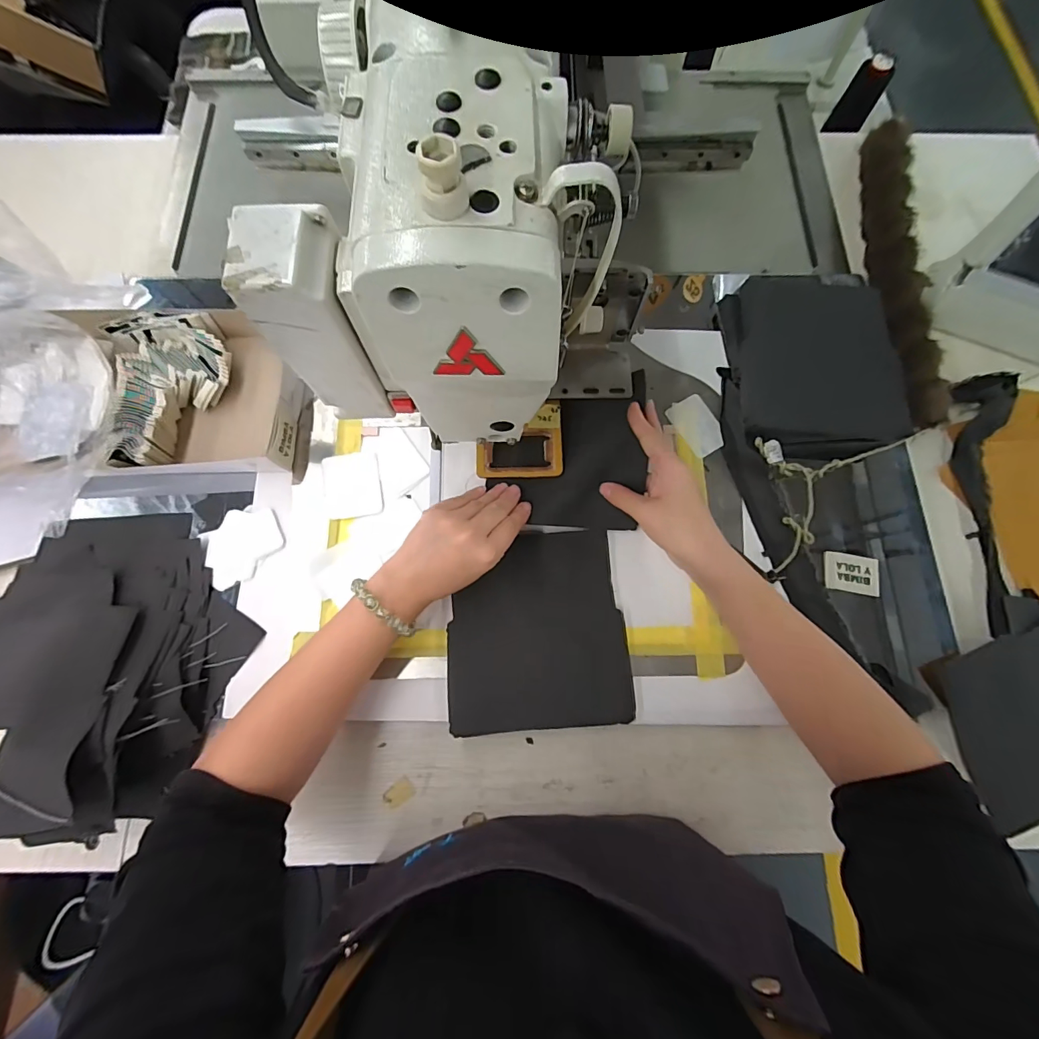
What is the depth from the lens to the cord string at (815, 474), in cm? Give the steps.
Edges: (772, 581), (947, 422)
Actual size across the view ≈ 23.2 cm
Size in the image = √((947 - 772)² + (581 - 422)²) = 236 px
Focal length ≈ 440 px
Distance from the camera = focal length × actual size / size in the image = 440 × 23.2 / 236 = 43.3 cm
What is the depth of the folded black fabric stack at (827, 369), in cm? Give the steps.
Edges: (728, 365), (900, 365)
Actual size across the view ≈ 17.2 cm
Size in the image = 900 - 728 = 172 px
Distance from the camera = focal length × actual size / size in the image = 440 × 17.2 / 172 = 44.0 cm
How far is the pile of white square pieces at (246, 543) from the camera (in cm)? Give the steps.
Edges: (205, 565), (283, 531)
Actual size across the view ≈ 8.0 cm
Size in the image = √((283 - 205)² + (565 - 531)²) = 85 px
Distance from the camera = focal length × actual size / size in the image = 440 × 8.0 / 85 = 41.4 cm
